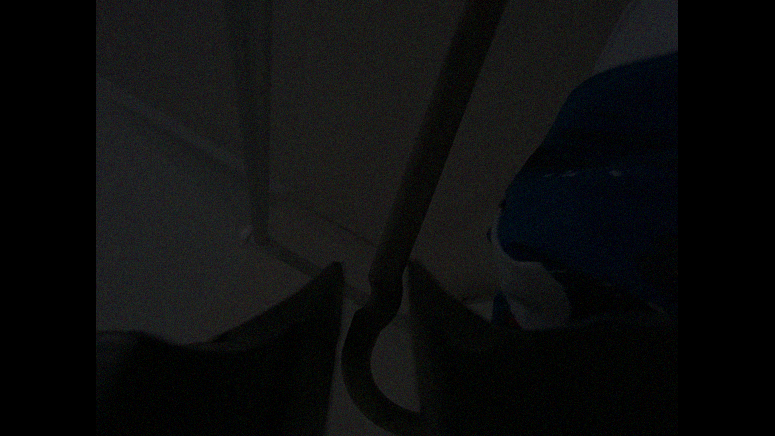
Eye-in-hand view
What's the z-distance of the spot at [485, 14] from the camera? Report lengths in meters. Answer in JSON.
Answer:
{"value_m": 0.113}
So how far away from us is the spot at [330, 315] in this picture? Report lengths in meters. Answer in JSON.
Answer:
{"value_m": 0.120}
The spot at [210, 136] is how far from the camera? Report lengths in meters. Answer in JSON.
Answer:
{"value_m": 0.953}
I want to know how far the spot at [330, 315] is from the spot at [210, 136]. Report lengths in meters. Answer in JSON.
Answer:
{"value_m": 0.985}
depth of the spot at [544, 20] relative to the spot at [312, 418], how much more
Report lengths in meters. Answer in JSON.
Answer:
{"value_m": 0.226}
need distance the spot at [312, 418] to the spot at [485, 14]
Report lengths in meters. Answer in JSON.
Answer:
{"value_m": 0.130}
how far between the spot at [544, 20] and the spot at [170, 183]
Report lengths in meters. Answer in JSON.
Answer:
{"value_m": 0.945}
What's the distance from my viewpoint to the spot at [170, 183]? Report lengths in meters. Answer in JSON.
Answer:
{"value_m": 0.934}
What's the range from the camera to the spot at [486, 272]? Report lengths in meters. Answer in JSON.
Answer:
{"value_m": 0.811}
